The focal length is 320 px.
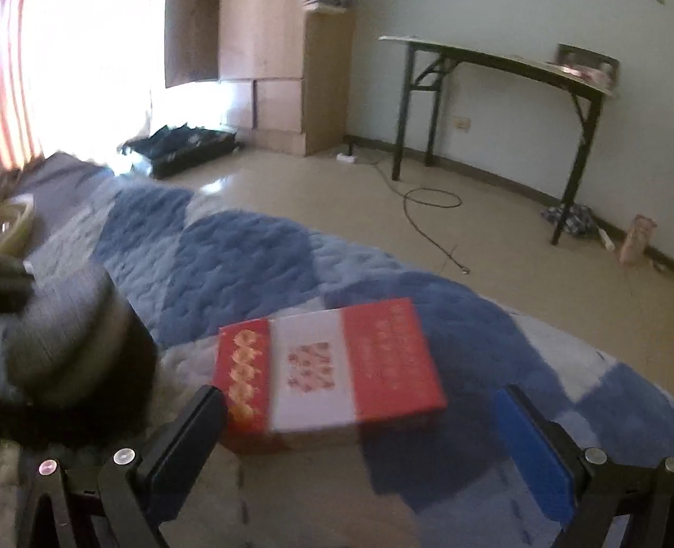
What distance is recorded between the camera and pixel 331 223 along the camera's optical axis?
4.283ft

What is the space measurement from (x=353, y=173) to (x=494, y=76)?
1.010 metres

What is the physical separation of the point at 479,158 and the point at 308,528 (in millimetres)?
2018

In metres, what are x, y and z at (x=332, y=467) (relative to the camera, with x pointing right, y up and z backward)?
(-0.003, -0.076, -0.112)

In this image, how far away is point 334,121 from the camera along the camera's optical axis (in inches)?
77.67

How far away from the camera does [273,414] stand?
113 mm

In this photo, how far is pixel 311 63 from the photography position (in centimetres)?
156.7

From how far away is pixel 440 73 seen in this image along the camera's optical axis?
1.487 metres

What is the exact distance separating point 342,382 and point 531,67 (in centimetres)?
144.4

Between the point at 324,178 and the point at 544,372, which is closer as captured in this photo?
the point at 544,372

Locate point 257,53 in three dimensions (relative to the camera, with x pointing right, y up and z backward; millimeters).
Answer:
(-497, 1337, -1600)

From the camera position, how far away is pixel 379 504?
0.101 m

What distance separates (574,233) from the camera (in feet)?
4.347

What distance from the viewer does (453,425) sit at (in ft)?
0.395

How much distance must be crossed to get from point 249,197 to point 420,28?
142.2 cm

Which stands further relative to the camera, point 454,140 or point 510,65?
point 454,140

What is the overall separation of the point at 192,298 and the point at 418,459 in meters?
0.165

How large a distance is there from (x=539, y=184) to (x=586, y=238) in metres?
0.436

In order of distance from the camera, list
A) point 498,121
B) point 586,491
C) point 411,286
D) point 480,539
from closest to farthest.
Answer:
point 586,491 < point 480,539 < point 411,286 < point 498,121

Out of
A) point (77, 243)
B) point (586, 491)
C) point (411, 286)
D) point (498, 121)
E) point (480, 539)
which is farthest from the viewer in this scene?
point (498, 121)

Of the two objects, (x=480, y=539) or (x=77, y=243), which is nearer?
(x=480, y=539)

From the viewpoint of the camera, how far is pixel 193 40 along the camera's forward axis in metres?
1.667

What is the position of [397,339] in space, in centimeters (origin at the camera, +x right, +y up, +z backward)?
(2.6, -2.8, -13.5)
